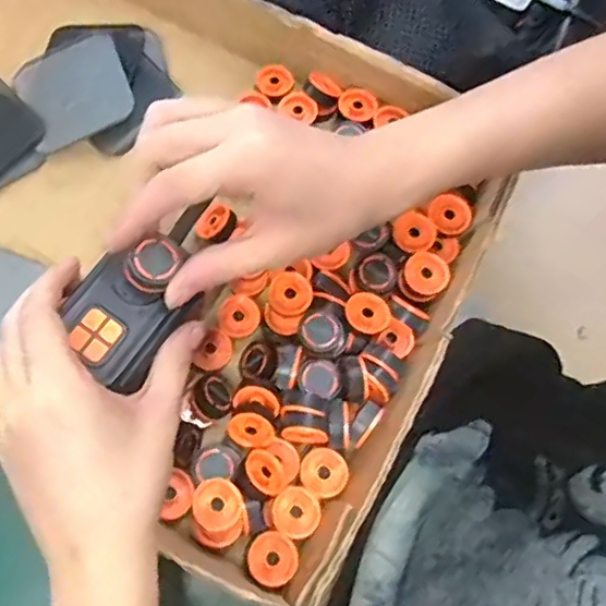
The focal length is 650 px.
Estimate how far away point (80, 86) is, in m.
0.436
